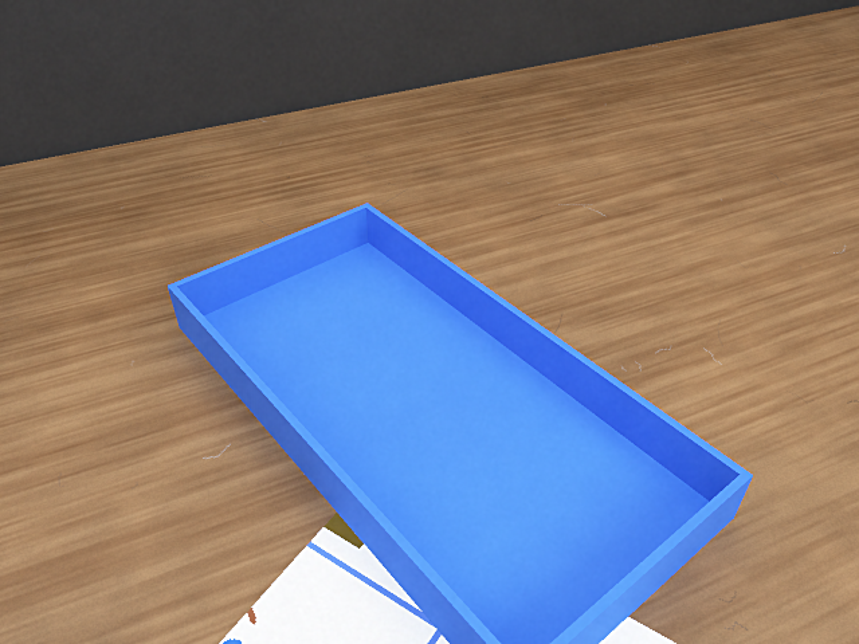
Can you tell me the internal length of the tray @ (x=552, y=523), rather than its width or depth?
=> 24.0 centimeters
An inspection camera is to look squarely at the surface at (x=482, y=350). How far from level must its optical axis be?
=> 90 degrees
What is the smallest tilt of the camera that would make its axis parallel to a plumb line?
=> 49 degrees
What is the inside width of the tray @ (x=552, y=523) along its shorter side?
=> 11.4 centimeters
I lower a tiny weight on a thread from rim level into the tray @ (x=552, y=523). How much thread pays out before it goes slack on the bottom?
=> 2.4 centimeters
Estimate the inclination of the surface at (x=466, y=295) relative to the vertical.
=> 0 degrees
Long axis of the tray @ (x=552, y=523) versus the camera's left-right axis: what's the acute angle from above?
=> 51 degrees
